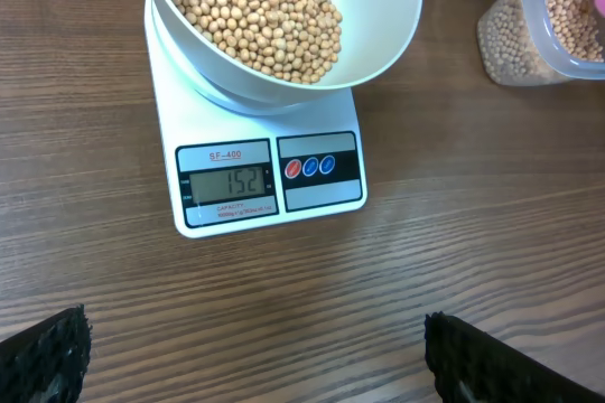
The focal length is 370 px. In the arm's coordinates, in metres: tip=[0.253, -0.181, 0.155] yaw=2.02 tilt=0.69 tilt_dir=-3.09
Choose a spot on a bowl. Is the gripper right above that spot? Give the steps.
Bowl: pixel (379, 24)
Where the gripper would land: (191, 289)
Gap right in the picture ≈ 0.107 m
Gap up in the picture ≈ 0.177 m
Picture right, in the arm's axes = (cos(yaw), sin(yaw)) = (cos(2.02), sin(2.02)) = (-0.434, 0.901)
Picture up, in the arm's axes = (-sin(yaw), cos(yaw)) = (-0.901, -0.434)
Move = gap right · picture right + gap up · picture up = 0.107 · (-0.434, 0.901) + 0.177 · (-0.901, -0.434) = (-0.206, 0.020) m
Target = tip + move = (0.253, -0.181) + (-0.206, 0.020) = (0.047, -0.161) m
Length of the move = √((-0.206)² + 0.020²) = 0.207 m
Lined up (within 0.02 m)? 0.207 ≥ 0.02, so no
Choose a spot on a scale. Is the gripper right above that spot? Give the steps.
Scale: pixel (267, 168)
Where the gripper would land: (191, 289)
Gap right in the picture ≈ 0.047 m
Gap up in the picture ≈ 0.086 m
Picture right, in the arm's axes = (cos(yaw), sin(yaw)) = (cos(2.02), sin(2.02)) = (-0.434, 0.901)
Picture up, in the arm's axes = (-sin(yaw), cos(yaw)) = (-0.901, -0.434)
Move = gap right · picture right + gap up · picture up = 0.047 · (-0.434, 0.901) + 0.086 · (-0.901, -0.434) = (-0.098, 0.005) m
Target = tip + move = (0.253, -0.181) + (-0.098, 0.005) = (0.155, -0.176) m
Length of the move = √((-0.098)² + 0.005²) = 0.098 m
Lined up (within 0.02 m)? 0.098 ≥ 0.02, so no
